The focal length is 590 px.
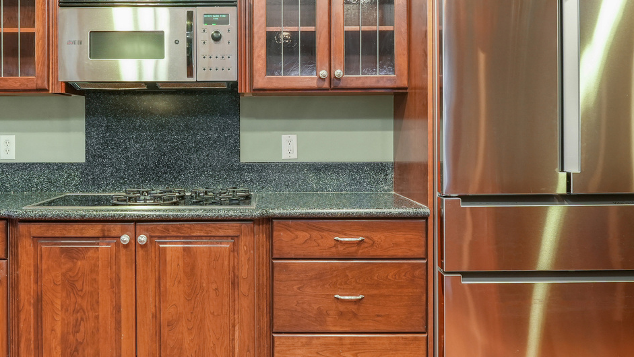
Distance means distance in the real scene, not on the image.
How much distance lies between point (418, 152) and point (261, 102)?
0.81 metres

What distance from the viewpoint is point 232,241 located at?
225 centimetres

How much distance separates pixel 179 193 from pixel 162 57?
2.03ft

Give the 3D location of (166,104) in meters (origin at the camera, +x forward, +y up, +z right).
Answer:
(2.77, 0.36, -0.74)

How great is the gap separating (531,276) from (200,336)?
1.23m

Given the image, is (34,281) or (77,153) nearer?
(34,281)

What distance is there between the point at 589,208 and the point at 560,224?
0.39 feet

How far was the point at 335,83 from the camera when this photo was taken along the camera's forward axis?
8.36 ft

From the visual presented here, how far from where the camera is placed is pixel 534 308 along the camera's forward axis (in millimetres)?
2244

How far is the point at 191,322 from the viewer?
2253mm

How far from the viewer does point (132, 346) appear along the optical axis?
7.31 feet

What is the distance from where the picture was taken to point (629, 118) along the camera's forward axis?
2219 millimetres

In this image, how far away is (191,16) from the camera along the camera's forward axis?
94.2 inches

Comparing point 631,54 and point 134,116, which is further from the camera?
point 134,116

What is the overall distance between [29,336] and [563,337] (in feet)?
6.42

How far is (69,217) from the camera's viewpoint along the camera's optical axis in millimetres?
2170

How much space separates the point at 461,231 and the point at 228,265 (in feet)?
2.84

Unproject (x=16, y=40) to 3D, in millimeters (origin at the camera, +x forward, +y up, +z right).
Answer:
(2395, 596, -1301)

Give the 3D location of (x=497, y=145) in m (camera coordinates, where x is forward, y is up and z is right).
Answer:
(2.19, 0.12, 0.62)

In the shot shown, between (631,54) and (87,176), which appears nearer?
(631,54)

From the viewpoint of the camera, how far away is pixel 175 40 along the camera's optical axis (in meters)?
2.39
